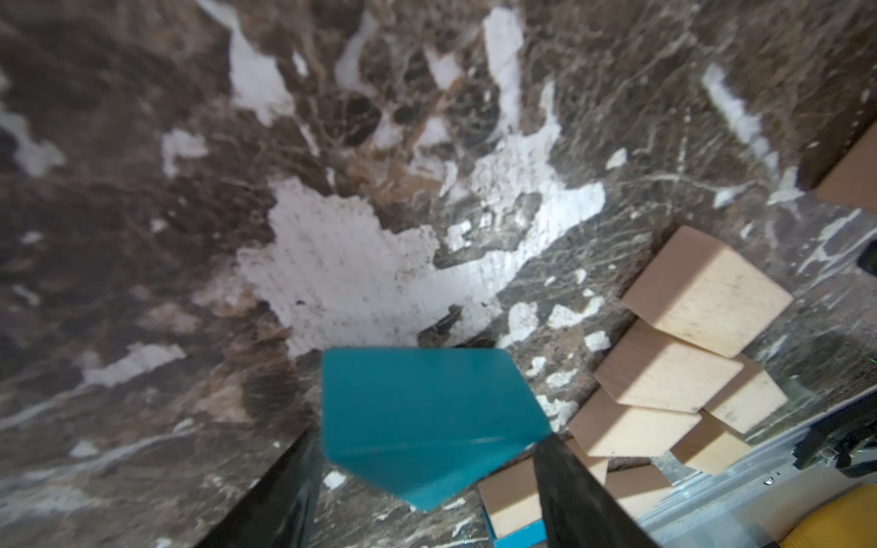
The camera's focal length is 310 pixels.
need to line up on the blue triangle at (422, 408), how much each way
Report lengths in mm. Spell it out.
Left two millimetres; up twenty-eight millimetres.
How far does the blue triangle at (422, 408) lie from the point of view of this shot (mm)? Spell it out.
Seventy-four millimetres.
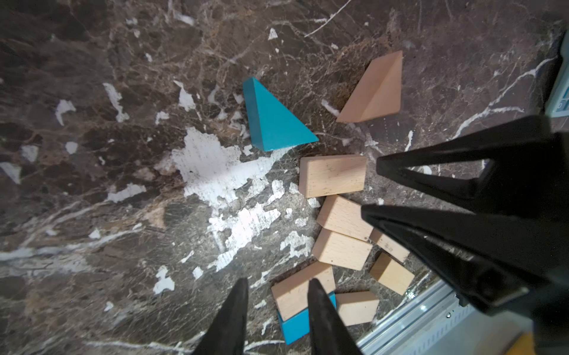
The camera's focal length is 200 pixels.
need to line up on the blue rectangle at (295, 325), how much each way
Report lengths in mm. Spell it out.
Right seventeen millimetres; down one hundred nineteen millimetres.
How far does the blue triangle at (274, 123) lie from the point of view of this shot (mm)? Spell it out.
One hundred twenty millimetres.
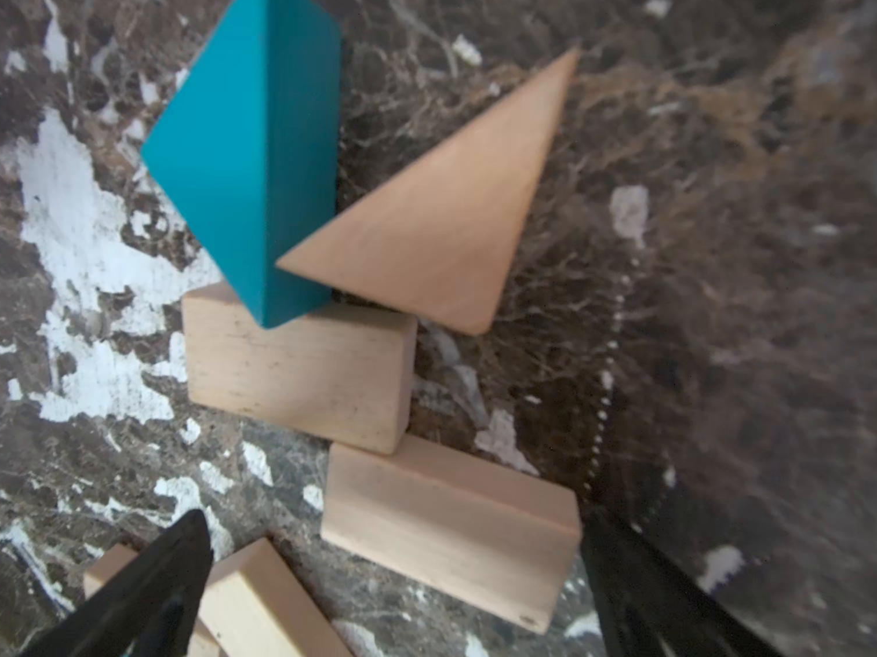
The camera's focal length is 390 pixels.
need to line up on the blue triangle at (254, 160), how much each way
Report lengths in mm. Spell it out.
Left twenty-seven millimetres; up seventy-nine millimetres.
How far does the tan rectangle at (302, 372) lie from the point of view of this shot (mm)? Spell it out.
Ninety-six millimetres.
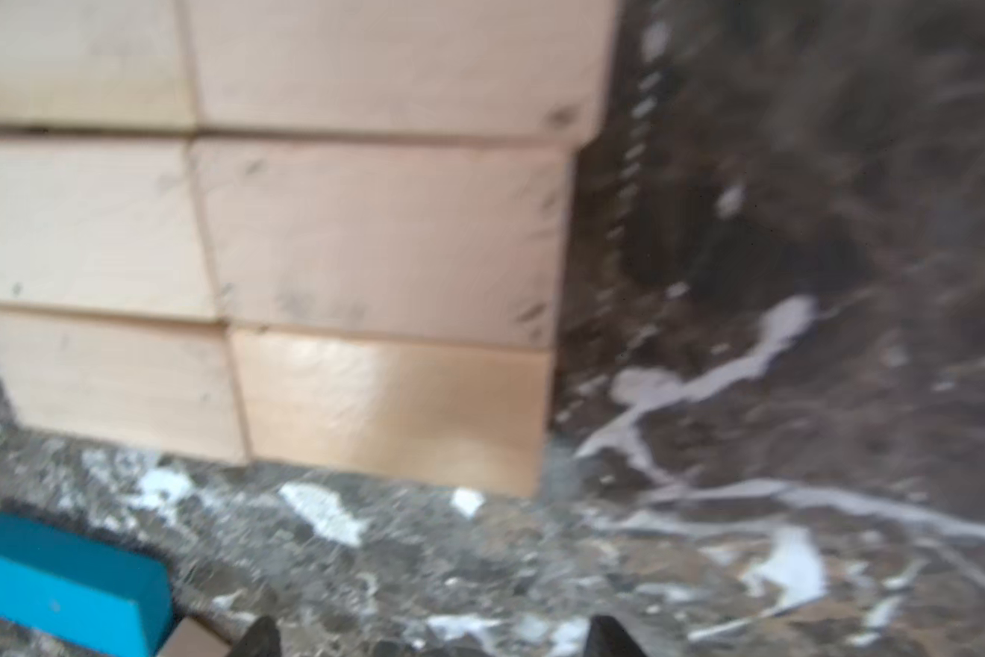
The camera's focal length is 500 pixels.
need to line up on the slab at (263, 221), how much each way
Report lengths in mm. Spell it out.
Left twenty-nine millimetres; up seventy millimetres.
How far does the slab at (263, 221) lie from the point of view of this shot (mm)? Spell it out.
Eighty-five millimetres.
